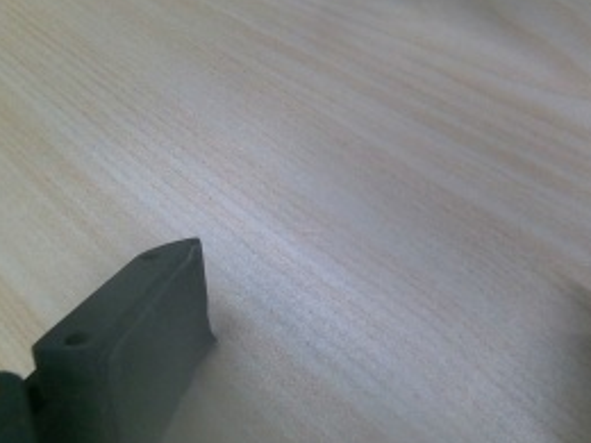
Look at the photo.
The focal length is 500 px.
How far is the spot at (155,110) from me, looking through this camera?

About 139 millimeters

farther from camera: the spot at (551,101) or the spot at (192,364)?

The spot at (551,101)

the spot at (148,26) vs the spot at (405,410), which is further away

The spot at (148,26)

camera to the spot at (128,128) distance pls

About 137 millimeters

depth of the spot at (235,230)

About 117 millimeters

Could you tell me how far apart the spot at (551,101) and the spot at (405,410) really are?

About 90 millimeters

